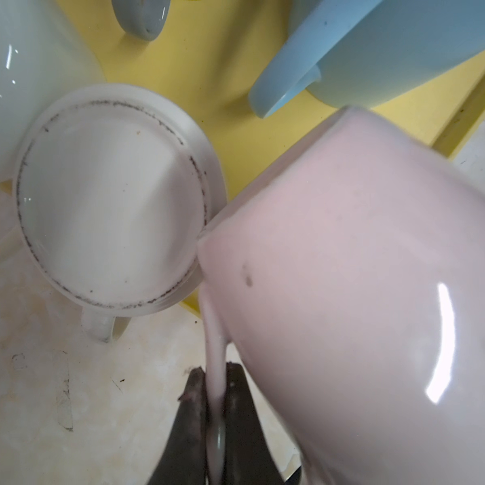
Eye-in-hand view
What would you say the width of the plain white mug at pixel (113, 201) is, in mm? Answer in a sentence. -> From the image, the width of the plain white mug at pixel (113, 201) is estimated at 77 millimetres.
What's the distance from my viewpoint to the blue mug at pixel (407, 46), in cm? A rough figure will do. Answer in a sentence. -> Seen from the camera, the blue mug at pixel (407, 46) lies at a depth of 9 centimetres.
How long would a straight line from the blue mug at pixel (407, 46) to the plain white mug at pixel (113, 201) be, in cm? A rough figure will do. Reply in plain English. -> Straight-line distance, the blue mug at pixel (407, 46) to the plain white mug at pixel (113, 201): 11 centimetres.
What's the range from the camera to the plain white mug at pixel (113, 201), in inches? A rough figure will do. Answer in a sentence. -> Along the camera's viewing axis, the plain white mug at pixel (113, 201) is 4 inches out.
